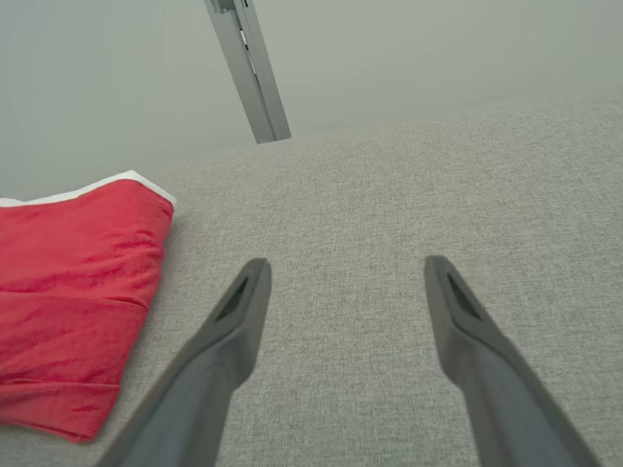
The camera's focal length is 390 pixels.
Question: How far from the camera would you say pixel [399, 162] is? Measure in mm.
Answer: 315 mm

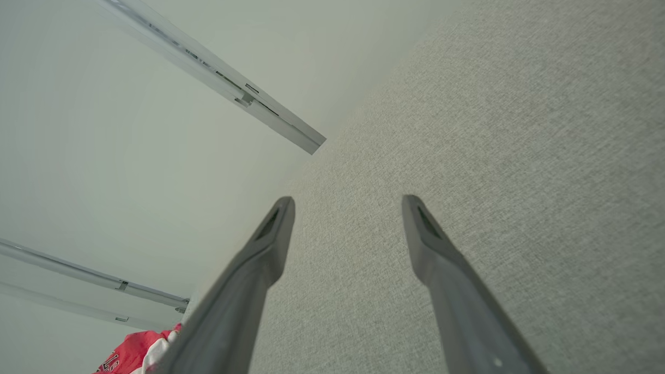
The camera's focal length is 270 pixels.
Question: How far from the camera would you say pixel [236, 146] is? Measure in mm.
Answer: 782 mm

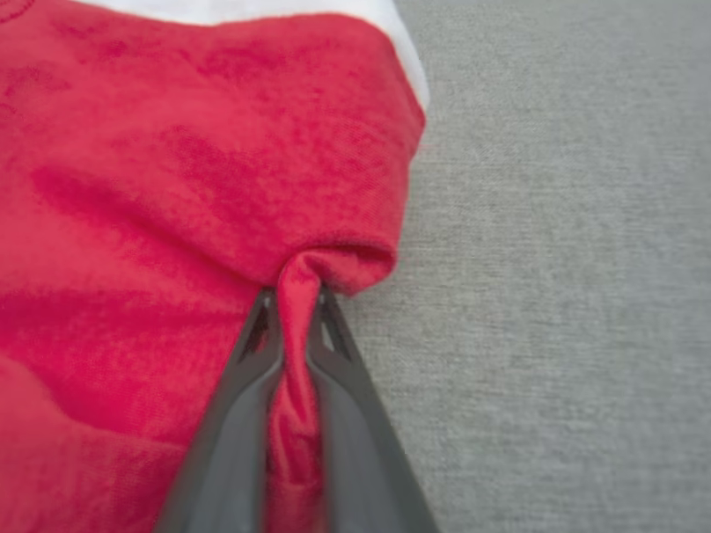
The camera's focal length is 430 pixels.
Question: How far from the camera would you say pixel [432, 333] is? Measure in mm.
Answer: 125 mm

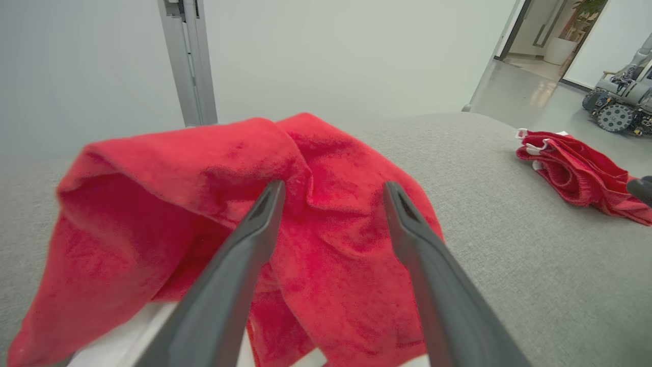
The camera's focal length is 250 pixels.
Question: How far from the camera would you say pixel [412, 233] is? Measure in mm.
Answer: 79 mm

